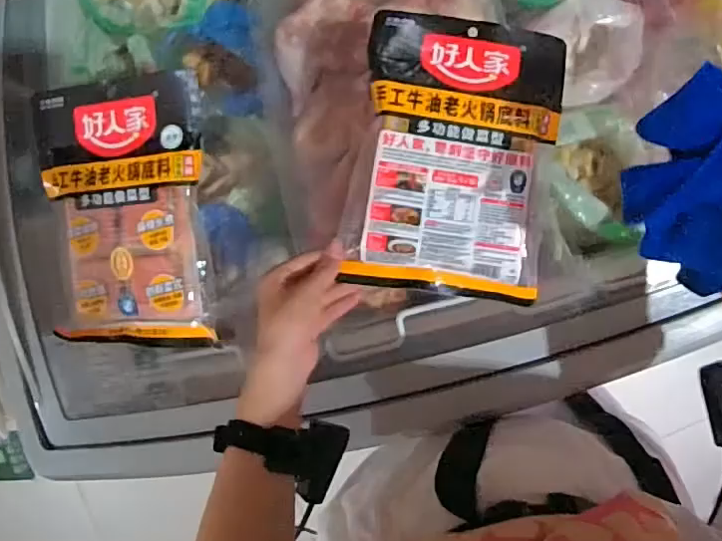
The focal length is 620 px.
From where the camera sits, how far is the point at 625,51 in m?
0.681

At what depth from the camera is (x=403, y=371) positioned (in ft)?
1.892

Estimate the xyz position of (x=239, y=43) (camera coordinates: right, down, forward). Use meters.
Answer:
(-0.156, -0.268, 0.704)

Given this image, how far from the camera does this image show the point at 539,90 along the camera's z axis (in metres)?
0.523

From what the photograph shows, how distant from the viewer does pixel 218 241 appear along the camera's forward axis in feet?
2.334

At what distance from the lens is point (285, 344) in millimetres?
484

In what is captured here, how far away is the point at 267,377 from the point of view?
47.0 cm

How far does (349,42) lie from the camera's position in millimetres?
678

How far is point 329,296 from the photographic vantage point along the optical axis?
1.795ft

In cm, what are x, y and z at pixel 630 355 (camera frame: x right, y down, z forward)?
(25.3, 9.1, 55.0)

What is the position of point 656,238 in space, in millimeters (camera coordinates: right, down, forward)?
(204, -17, 393)

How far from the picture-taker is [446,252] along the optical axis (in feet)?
1.742
